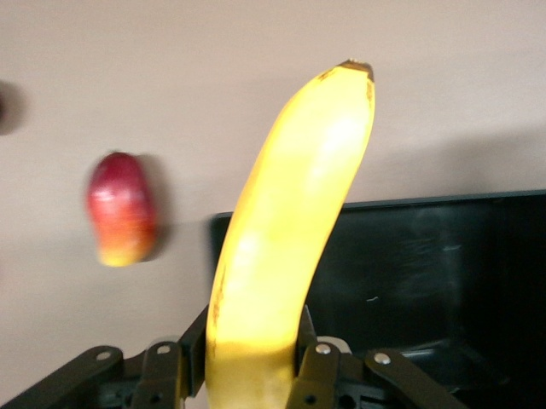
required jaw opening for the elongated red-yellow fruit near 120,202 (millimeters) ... 61
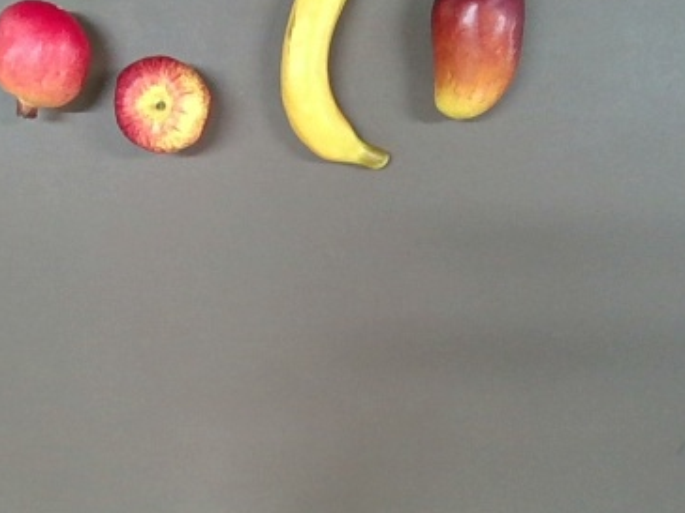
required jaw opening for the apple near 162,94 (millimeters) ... 70
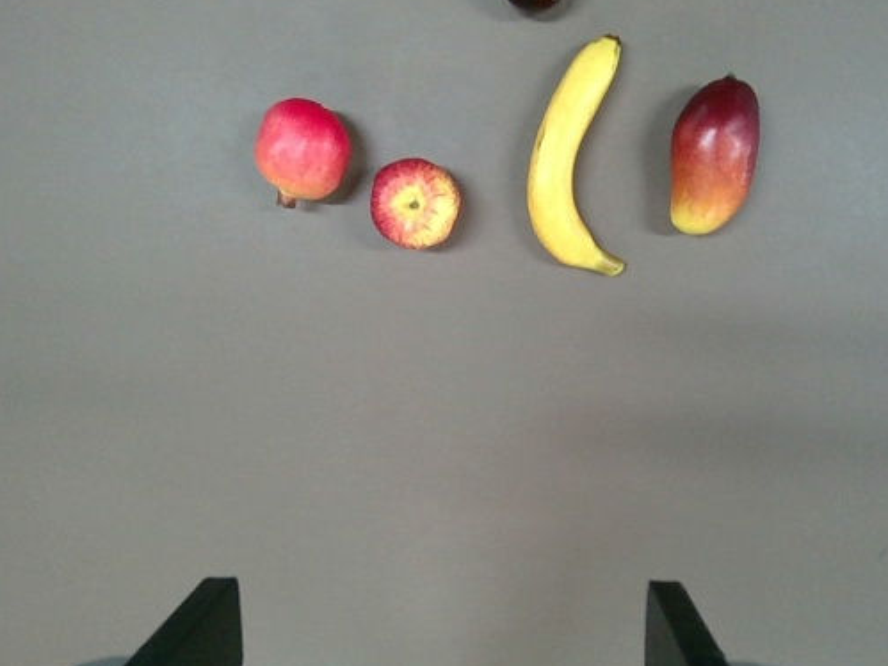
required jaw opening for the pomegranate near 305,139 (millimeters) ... 76
